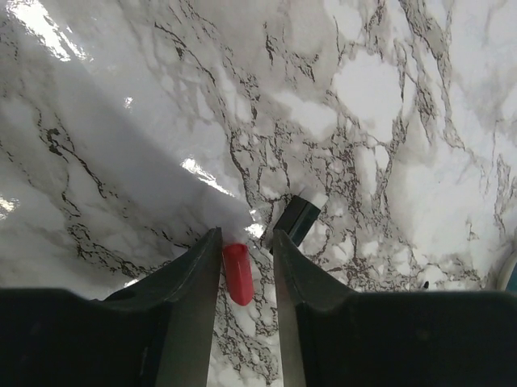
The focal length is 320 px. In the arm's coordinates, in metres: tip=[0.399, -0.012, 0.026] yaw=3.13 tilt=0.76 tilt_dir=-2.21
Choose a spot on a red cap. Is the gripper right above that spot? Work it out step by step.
Red cap: at (239, 281)
Going straight down, the gripper lands at: (237, 229)
Gap right in the picture ≈ -0.004 m
Gap up in the picture ≈ -0.024 m
Picture right, in the arm's axes = (cos(yaw), sin(yaw)) = (cos(3.13), sin(3.13)) = (-1.000, 0.012)
Picture up, in the arm's axes = (-sin(yaw), cos(yaw)) = (-0.012, -1.000)
Move = gap right × picture right + gap up × picture up = -0.004 × (-1.000, 0.012) + (-0.024) × (-0.012, -1.000) = (0.004, 0.024) m
Target = tip + move = (0.399, -0.012) + (0.004, 0.024) = (0.403, 0.012) m
Length of the move = √(0.004² + 0.024²) = 0.024 m
Lined up (within 0.02 m)? 0.024 ≥ 0.02, so no
